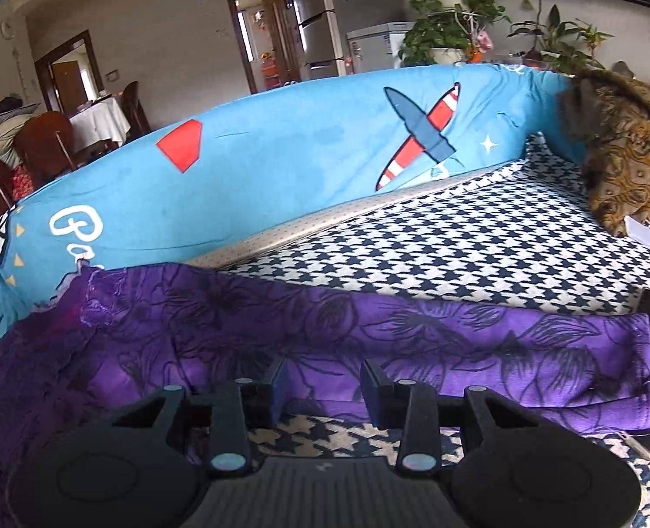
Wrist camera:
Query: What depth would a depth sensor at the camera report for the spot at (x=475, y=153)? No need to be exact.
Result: 428 mm
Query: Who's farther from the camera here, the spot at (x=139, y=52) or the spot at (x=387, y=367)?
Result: The spot at (x=139, y=52)
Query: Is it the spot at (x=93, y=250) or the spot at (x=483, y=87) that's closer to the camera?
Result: The spot at (x=93, y=250)
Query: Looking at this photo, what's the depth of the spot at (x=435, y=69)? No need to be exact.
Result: 394 mm
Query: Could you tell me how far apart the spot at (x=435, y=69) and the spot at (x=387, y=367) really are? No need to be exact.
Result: 421 mm
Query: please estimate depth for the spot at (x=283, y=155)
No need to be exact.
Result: 376 mm
